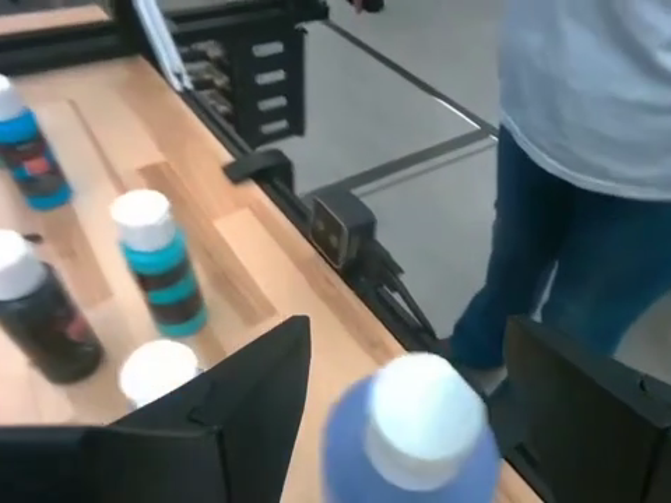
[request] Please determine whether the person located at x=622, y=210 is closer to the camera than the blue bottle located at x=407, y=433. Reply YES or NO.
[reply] NO
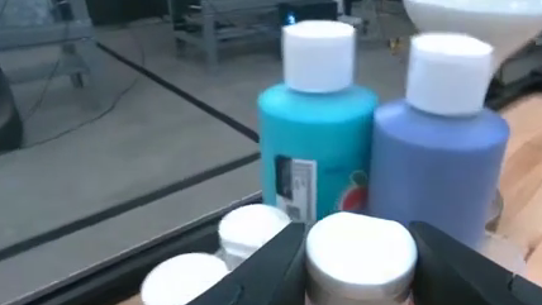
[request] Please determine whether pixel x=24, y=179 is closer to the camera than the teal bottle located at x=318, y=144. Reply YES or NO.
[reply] NO
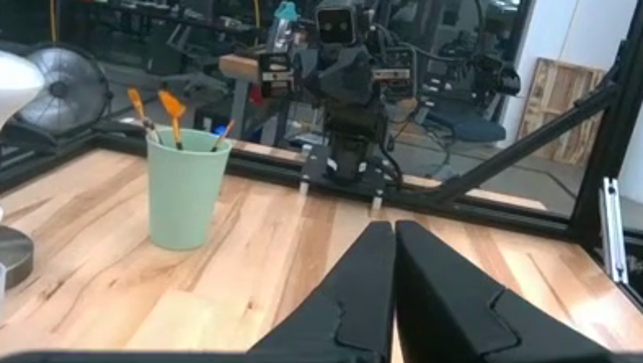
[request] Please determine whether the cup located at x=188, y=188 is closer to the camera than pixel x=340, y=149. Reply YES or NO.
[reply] YES
